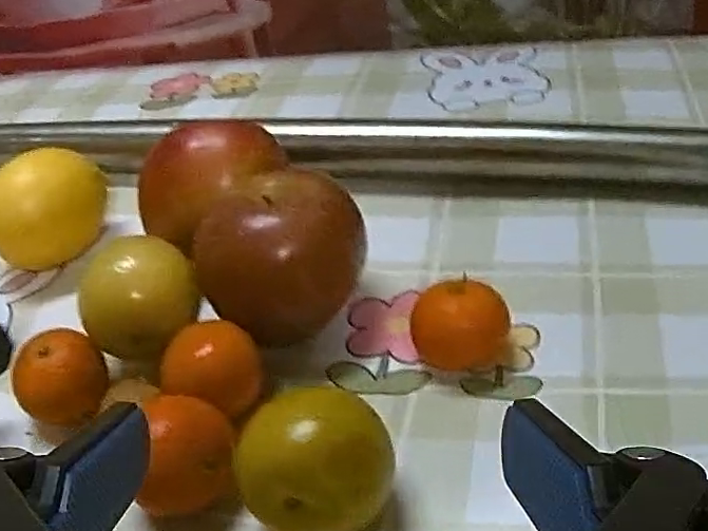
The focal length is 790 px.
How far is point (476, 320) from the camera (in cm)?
26.4
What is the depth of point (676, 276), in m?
0.296
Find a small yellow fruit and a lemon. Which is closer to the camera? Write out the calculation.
Small yellow fruit: pixel (136, 289), depth ≈ 27.7 cm
Lemon: pixel (42, 203), depth ≈ 34.0 cm
Compare the depths: 27.7 < 34.0
Closer: small yellow fruit
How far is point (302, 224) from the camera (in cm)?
27.7
